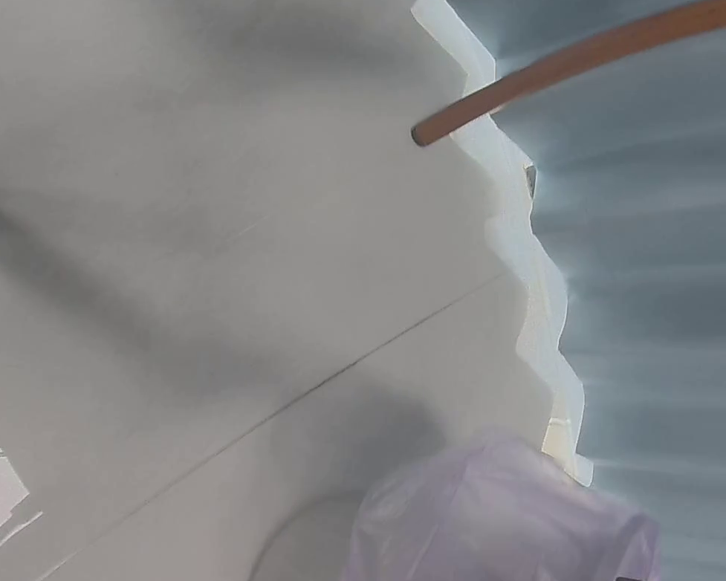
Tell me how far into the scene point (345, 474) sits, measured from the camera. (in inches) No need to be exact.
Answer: 12 in
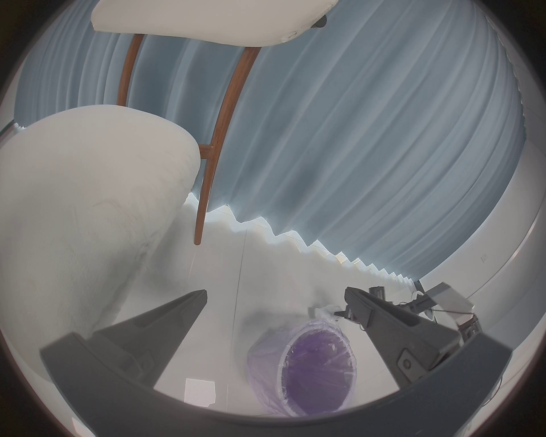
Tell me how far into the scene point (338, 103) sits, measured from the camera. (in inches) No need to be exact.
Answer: 16 in
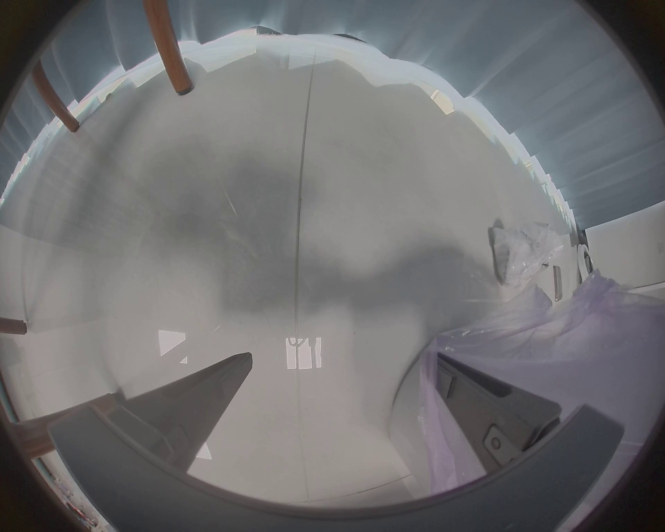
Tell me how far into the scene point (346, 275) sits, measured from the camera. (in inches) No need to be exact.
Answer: 7 in
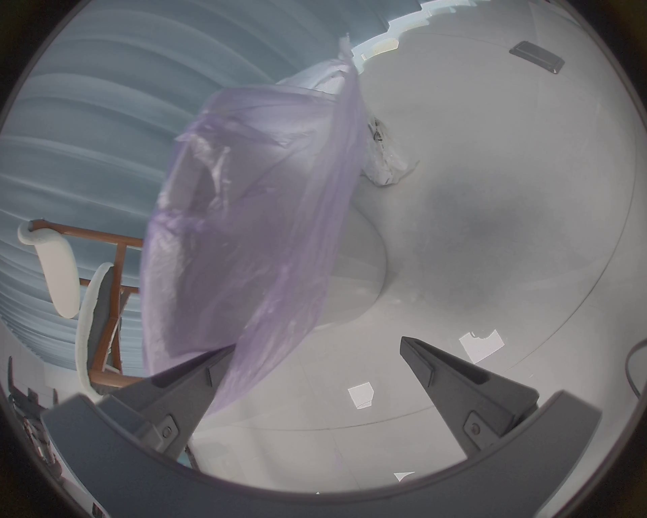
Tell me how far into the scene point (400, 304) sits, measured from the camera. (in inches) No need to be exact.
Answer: 8 in
